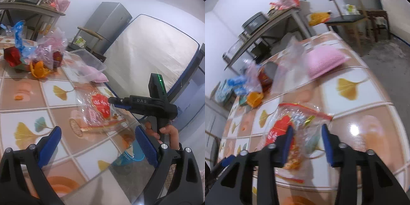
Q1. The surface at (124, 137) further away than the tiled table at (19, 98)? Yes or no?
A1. Yes

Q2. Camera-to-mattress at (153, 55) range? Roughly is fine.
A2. ~1.32 m

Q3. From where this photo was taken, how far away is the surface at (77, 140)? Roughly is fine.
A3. ~0.15 m

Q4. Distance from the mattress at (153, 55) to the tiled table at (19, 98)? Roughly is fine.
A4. ~1.75 m

